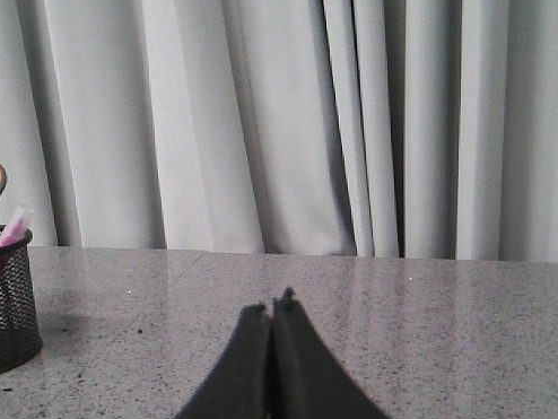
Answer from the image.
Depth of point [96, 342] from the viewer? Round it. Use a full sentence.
The estimated depth of point [96, 342] from the camera is 47 cm.
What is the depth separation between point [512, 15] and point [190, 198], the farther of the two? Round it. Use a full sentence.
The offset in depth of point [190, 198] relative to point [512, 15] is 10 cm.
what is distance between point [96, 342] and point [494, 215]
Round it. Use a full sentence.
The vector from point [96, 342] to point [494, 215] has a length of 45 cm.
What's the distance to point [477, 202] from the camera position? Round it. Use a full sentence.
Along the camera's viewing axis, point [477, 202] is 63 cm out.
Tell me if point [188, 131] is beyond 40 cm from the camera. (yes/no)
Yes.
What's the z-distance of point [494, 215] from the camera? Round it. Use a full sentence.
In camera coordinates, point [494, 215] has a depth of 64 cm.
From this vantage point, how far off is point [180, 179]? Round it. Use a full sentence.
Along the camera's viewing axis, point [180, 179] is 69 cm out.
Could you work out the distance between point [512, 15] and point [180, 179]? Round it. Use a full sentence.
The actual distance between point [512, 15] and point [180, 179] is close to 42 cm.
